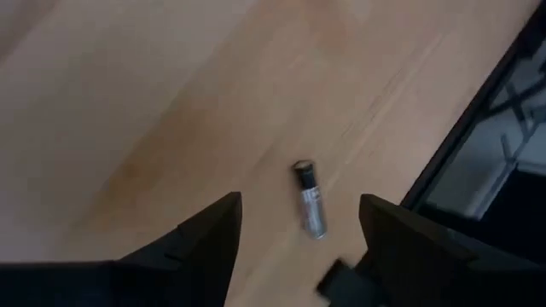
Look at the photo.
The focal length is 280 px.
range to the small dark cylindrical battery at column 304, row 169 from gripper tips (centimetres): 3.4
